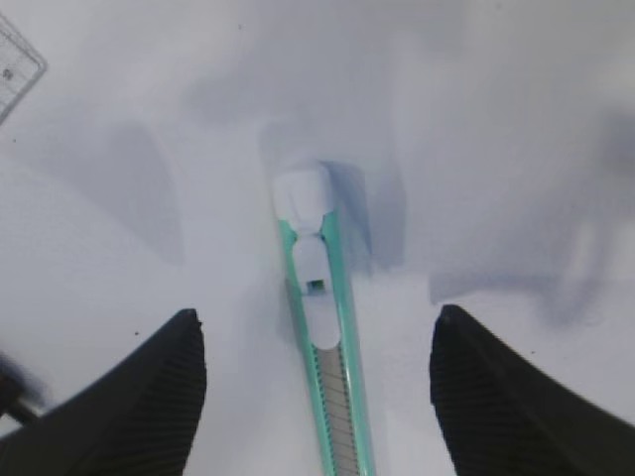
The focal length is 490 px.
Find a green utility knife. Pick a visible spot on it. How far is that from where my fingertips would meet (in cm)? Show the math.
Where the fingertips would meet: at (314, 321), depth ≈ 12.1 cm
Green utility knife: at (320, 299), depth ≈ 13.0 cm
Ahead = object depth − fingertip depth = 13.0 − 12.1 = 0.9 cm
Right of the fingertips ≈ 0.2 cm
Down from the fingertips ≈ -0.4 cm
Straight-line distance = √(ahead² + right² + down²) = √(0.9² + 0.2² + (-0.4)²) = 1.0 cm
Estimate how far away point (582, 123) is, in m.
0.126
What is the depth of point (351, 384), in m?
0.142
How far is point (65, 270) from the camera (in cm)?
14.3
